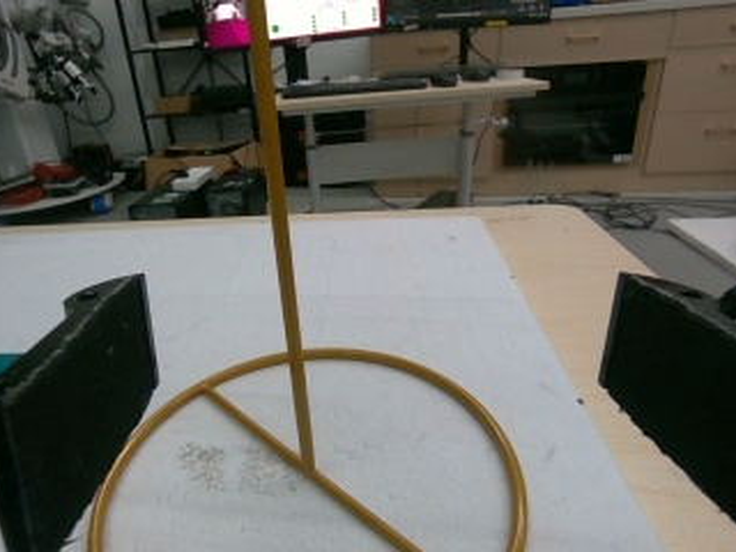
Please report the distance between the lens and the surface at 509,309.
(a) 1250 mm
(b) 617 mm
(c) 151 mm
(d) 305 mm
(d)
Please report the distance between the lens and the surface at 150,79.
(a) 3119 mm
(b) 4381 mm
(a)
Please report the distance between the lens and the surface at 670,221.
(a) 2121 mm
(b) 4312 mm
(a)
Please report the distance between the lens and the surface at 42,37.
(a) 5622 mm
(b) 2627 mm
(b)
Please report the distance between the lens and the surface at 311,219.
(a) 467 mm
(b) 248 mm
(a)
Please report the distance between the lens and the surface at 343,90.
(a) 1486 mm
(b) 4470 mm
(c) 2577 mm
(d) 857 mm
(a)
